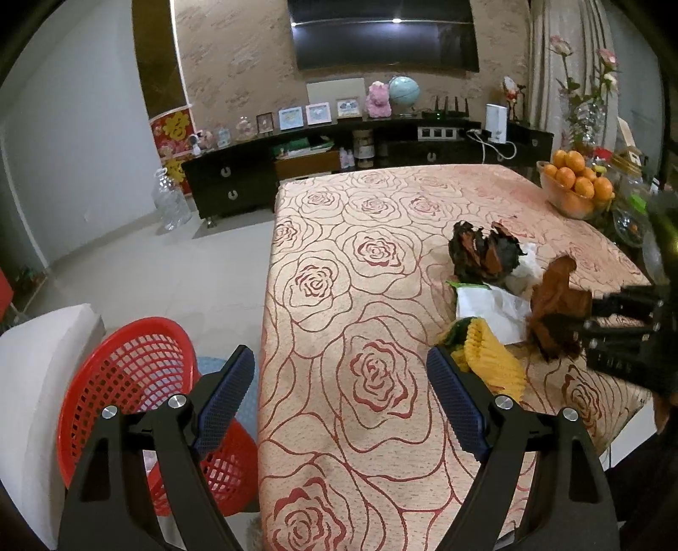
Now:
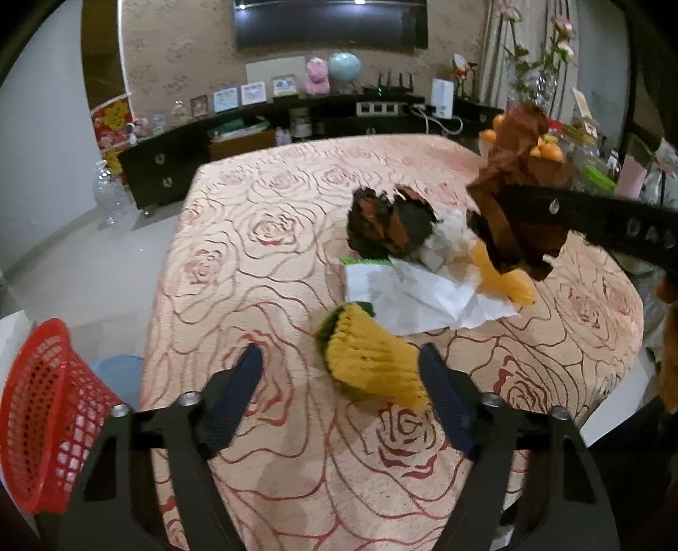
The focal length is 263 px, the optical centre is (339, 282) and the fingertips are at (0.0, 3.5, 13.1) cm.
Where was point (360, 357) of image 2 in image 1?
[489, 359]
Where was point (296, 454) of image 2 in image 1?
[421, 441]
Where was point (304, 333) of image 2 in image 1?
[421, 343]
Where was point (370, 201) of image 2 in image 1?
[469, 235]
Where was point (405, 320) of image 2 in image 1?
[500, 333]
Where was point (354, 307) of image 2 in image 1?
[479, 320]
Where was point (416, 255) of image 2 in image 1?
[503, 281]
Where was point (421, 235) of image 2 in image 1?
[511, 265]
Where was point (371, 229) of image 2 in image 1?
[469, 258]
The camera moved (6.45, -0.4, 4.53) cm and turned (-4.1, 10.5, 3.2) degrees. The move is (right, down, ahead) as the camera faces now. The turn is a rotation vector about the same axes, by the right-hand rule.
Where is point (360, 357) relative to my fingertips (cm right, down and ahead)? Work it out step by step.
In image 1: (489, 359)
Lens distortion: too large to triangulate
Estimated depth ≈ 13.1 cm
Right of the camera = (x - centre x) · depth / focal length = (360 - 339) · 13.1 / 263 = 1.0 cm
Down from the camera = (y - centre y) · depth / focal length = (357 - 282) · 13.1 / 263 = 3.7 cm
Offset = (right, down, depth) - fingertips = (1.0, 3.7, 13.1) - (0.0, 3.5, 13.1) = (1.0, 0.2, 0.0) cm
Between the fingers? yes
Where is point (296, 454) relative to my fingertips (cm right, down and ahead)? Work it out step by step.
In image 1: (421, 441)
Lens distortion: too large to triangulate
Estimated depth ≈ 14.1 cm
Right of the camera ≈ -2.7 cm
Down from the camera ≈ 11.0 cm
Offset = (right, down, depth) - fingertips = (-2.7, 11.0, 14.1) - (0.0, 3.5, 13.1) = (-2.7, 7.5, 1.0) cm
Between the fingers? no
